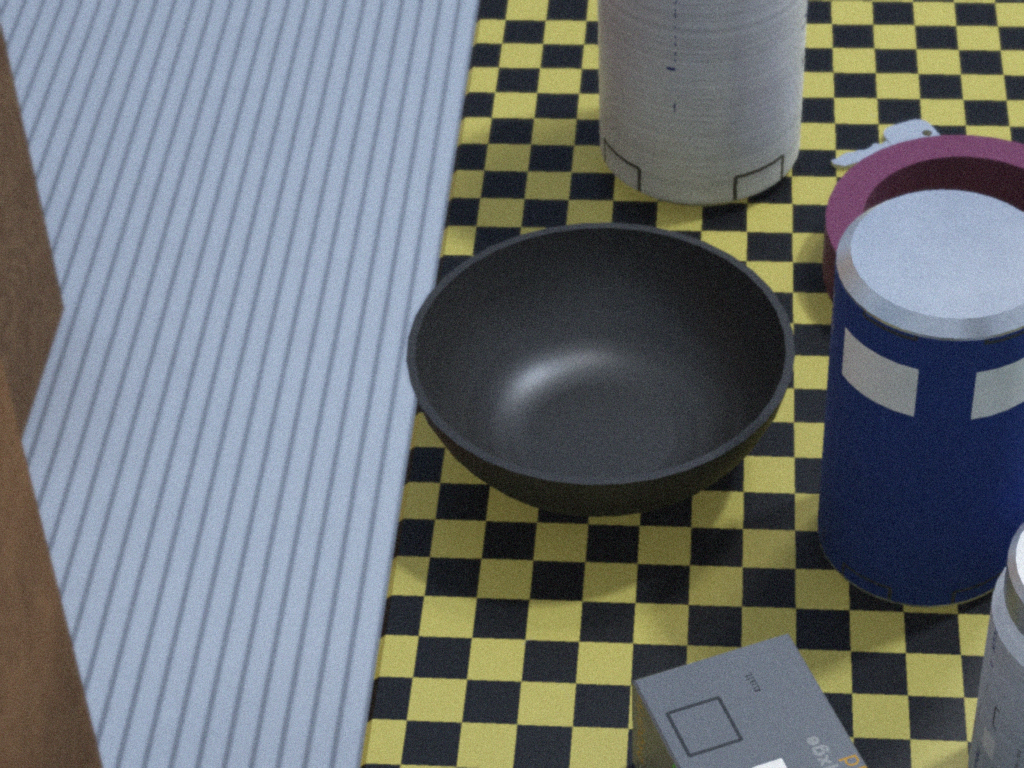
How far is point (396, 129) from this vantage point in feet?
8.11

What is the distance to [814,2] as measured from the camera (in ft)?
3.30

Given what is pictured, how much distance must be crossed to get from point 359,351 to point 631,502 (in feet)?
4.87

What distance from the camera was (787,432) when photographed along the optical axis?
2.690 ft

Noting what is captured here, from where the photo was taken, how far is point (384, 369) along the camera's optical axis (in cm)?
220.7

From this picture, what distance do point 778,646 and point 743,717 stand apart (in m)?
0.03

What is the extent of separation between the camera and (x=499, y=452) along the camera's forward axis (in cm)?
80.9

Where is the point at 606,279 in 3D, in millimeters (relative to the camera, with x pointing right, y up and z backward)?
(33, 37, -841)

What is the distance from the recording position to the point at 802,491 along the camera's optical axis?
0.80 metres

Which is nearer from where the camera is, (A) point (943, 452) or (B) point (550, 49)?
(A) point (943, 452)

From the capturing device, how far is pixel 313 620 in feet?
6.52

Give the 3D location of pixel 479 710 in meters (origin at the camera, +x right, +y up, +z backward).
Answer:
(-0.010, -0.100, -0.737)

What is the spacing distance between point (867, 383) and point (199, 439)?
4.910 ft

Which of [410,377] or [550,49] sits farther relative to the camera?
[550,49]

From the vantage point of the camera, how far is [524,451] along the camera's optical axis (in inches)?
31.97

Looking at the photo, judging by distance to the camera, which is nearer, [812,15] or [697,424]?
[697,424]

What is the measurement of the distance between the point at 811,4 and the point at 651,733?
1.370 feet
